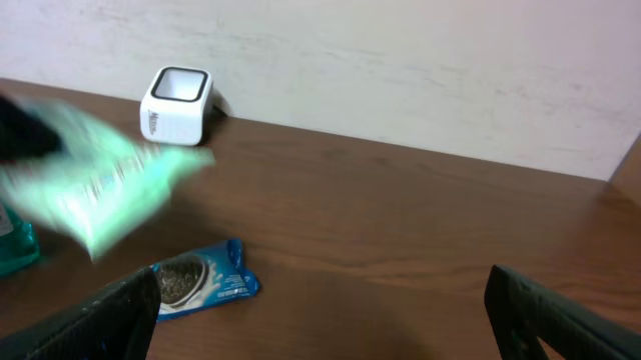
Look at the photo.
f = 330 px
Question: If the hand keeps moving straight where it points, how far until the fingertips are level with the green packet seen at 92,189?
Answer: ~6.9 cm.

Question: The distance from the gripper fingertips to the blue packet seen at 205,279 is what?
Answer: ~18.9 cm.

Question: How far must I translate sideways so my jaws align with the green packet seen at 92,189?
Answer: Left 11.1 cm.

